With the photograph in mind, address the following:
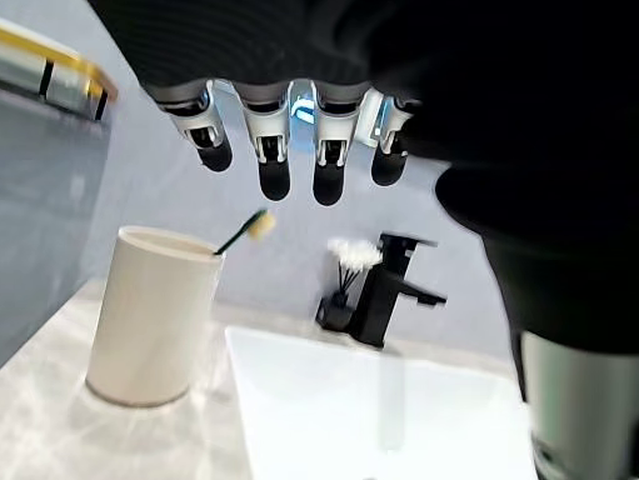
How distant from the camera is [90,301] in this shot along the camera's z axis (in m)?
0.446

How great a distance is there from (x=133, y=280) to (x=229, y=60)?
227 millimetres

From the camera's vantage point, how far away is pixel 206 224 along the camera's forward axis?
1.751 ft

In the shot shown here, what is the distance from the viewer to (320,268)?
1.962ft

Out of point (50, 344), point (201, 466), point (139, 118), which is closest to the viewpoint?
point (201, 466)

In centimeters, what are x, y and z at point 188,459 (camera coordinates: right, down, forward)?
(-7.7, 12.9, 22.9)

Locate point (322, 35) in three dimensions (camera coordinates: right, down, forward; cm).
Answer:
(0.0, -3.3, 6.4)

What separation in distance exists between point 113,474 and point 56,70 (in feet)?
1.192

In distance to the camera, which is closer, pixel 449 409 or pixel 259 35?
pixel 259 35

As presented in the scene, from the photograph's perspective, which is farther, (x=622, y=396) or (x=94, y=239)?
(x=94, y=239)

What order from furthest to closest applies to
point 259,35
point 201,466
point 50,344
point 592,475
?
point 50,344, point 201,466, point 592,475, point 259,35

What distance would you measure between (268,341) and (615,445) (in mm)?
421

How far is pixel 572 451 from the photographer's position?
10.1 cm

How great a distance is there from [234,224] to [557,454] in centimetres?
48.5

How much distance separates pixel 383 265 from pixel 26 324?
1.556ft

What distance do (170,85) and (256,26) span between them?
0.111ft

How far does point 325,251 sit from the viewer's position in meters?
0.597

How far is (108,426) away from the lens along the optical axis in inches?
9.25

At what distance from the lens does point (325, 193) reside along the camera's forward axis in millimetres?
169

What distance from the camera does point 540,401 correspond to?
9.9 centimetres

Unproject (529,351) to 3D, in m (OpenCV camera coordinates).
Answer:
(0.050, 0.027, 0.094)

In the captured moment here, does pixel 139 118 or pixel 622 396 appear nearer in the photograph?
pixel 622 396

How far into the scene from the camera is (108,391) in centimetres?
26.5
